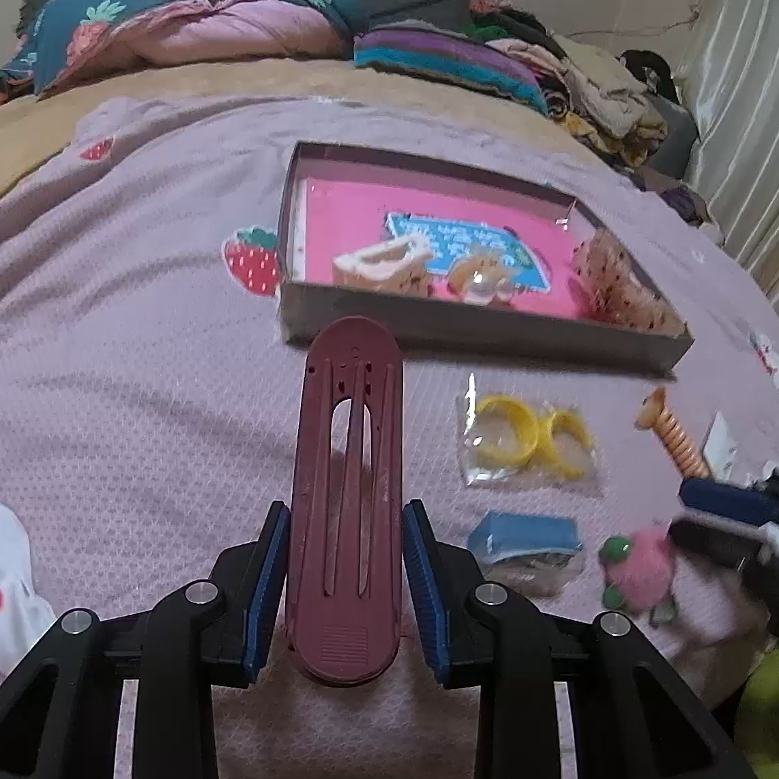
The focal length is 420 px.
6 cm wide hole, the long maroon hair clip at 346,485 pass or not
yes

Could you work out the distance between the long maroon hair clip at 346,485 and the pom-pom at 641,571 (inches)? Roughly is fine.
About 6 in, straight-line.

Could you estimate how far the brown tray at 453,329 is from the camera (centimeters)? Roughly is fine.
Maybe 22 cm.

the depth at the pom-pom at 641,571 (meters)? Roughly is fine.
It's 0.14 m away.

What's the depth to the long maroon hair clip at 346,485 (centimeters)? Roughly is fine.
About 12 cm from the camera.

